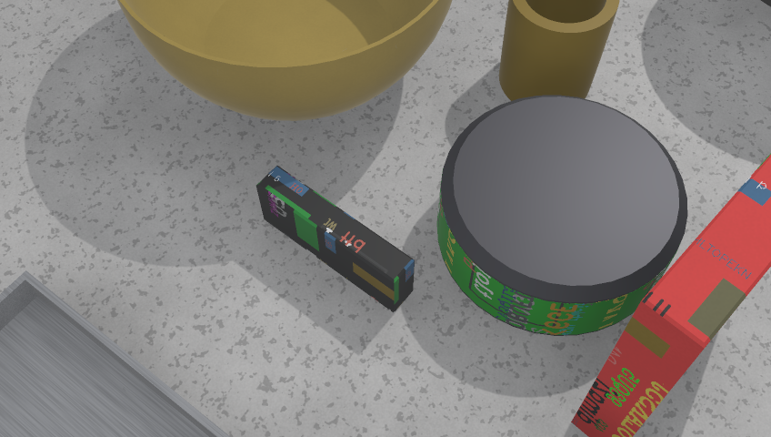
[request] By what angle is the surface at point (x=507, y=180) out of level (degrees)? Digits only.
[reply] 0
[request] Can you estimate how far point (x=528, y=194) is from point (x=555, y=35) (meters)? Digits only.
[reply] 0.063
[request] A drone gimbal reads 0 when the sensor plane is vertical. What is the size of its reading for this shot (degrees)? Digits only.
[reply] 59
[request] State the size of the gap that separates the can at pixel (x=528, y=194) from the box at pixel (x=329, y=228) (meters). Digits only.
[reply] 0.014
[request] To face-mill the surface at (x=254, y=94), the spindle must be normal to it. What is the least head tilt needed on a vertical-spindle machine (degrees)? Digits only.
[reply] 82
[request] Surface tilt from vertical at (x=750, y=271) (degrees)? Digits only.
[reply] 90
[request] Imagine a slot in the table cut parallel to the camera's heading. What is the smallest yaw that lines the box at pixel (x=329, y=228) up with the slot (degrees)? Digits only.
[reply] 51
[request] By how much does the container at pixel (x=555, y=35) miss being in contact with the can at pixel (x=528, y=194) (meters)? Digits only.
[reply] 0.014
